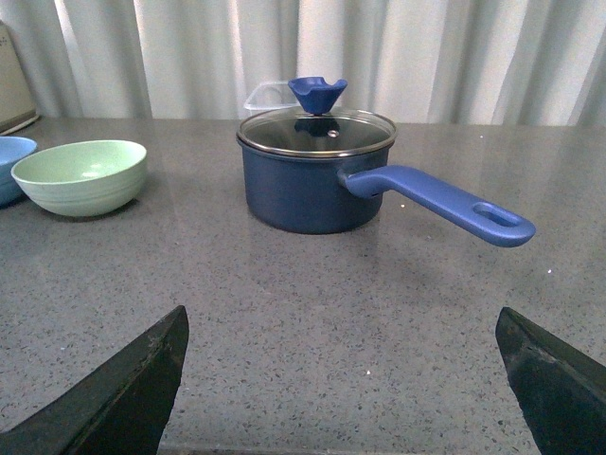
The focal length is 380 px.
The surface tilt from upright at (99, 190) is 17 deg.
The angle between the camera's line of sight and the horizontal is 30 deg.
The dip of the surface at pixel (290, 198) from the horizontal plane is 86 deg.
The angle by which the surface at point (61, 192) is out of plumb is 13 deg.
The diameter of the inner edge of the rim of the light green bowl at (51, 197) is 12.7 centimeters.
